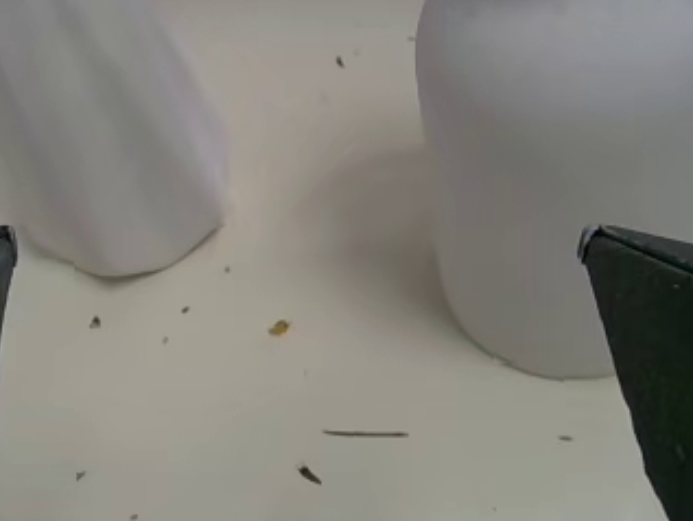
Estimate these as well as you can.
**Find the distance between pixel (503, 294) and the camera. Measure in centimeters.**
23.6 cm

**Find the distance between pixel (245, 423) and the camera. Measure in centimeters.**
25.8 cm

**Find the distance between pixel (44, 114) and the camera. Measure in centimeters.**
25.4 cm

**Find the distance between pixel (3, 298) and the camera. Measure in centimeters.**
9.7 cm

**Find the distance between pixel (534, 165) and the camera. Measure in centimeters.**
20.0 cm

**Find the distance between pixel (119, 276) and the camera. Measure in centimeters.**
30.2 cm

